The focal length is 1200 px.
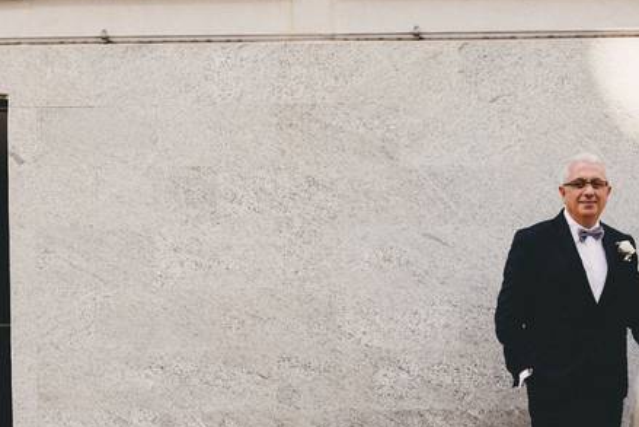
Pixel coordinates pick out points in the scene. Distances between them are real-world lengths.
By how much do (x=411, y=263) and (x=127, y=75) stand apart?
1.81 meters

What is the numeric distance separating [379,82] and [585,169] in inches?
52.7

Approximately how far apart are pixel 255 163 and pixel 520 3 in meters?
1.65

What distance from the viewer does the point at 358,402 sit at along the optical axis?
6323 mm

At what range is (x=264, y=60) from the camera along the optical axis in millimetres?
6453

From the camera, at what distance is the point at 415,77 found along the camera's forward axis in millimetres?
6407

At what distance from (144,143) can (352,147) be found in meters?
1.11

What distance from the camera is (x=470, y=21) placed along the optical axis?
6444mm

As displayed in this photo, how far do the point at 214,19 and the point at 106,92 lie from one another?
2.27 feet

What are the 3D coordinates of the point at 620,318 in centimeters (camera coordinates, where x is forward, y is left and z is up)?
(561, -142, -49)

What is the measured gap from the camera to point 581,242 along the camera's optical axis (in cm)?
566

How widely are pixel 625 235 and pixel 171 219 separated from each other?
7.77ft

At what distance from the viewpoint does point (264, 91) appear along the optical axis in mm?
6446

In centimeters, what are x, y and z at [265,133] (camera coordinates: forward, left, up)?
(643, 28, 42)

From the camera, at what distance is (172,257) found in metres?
6.43

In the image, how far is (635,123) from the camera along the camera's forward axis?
6.35 meters

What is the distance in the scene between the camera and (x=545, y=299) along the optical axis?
5.57m

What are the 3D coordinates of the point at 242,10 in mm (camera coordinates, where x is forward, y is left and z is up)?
(6513, 410, 1075)
